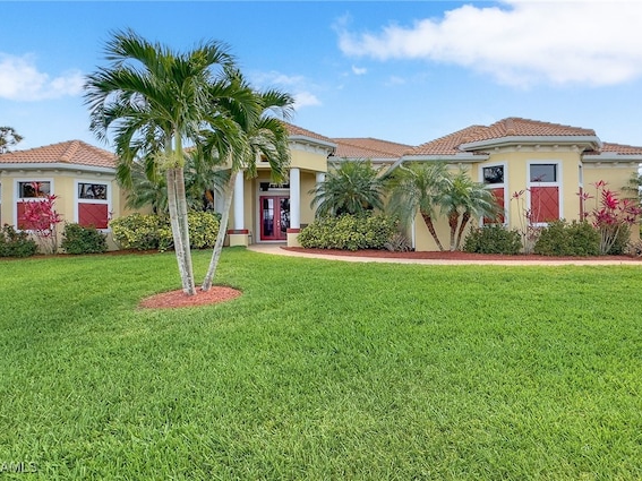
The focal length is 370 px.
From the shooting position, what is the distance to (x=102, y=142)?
7463 millimetres

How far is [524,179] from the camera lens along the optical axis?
44.5 feet

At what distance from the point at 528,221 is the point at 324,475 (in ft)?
44.6

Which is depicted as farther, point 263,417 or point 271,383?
point 271,383

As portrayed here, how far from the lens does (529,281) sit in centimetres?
823

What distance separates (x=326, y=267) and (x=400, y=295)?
144 inches

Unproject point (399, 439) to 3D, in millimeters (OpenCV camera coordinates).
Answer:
(606, 1546, 2874)

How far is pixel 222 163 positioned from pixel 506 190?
10.9 metres

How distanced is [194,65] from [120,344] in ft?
15.6

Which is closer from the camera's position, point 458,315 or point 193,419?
point 193,419

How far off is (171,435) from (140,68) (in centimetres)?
611

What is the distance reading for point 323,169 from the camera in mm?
17906

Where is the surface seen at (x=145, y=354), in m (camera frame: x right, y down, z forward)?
(-2.23, 1.45, 4.71)

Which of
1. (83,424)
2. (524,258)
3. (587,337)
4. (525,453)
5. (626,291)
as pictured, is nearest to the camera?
(525,453)

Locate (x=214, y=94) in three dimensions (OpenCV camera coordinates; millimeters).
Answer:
(-1995, -2738, 6948)

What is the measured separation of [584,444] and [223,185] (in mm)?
16123

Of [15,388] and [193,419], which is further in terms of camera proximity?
[15,388]

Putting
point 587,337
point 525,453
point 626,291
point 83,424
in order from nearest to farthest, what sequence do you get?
point 525,453, point 83,424, point 587,337, point 626,291

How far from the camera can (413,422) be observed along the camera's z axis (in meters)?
3.08

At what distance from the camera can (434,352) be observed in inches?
176

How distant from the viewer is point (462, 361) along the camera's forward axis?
4.23 meters

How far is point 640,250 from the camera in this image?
12297 mm

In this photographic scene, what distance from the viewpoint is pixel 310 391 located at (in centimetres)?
367
